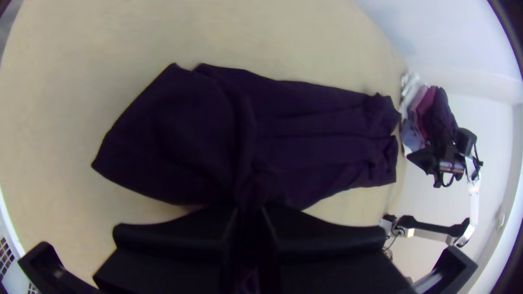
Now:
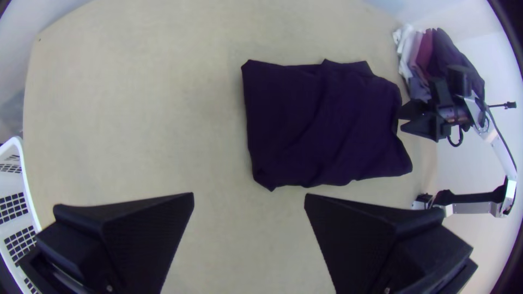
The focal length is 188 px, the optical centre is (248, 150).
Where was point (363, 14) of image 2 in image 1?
[389, 55]
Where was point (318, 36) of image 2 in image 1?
[365, 66]
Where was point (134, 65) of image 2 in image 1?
[222, 19]
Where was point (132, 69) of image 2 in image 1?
[219, 23]
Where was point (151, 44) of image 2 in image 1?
[247, 5]
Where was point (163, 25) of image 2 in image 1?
out of view
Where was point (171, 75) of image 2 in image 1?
[264, 53]
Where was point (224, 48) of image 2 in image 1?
[311, 49]
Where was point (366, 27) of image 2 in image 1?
[389, 68]
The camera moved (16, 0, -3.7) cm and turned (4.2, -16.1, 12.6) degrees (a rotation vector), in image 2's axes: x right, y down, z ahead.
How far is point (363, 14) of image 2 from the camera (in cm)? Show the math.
In image 1: (389, 55)
Lens distortion: too large to triangulate
Depth ≈ 35.4 cm
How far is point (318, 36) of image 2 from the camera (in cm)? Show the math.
In image 1: (365, 66)
Lens distortion: too large to triangulate
Depth ≈ 30.3 cm
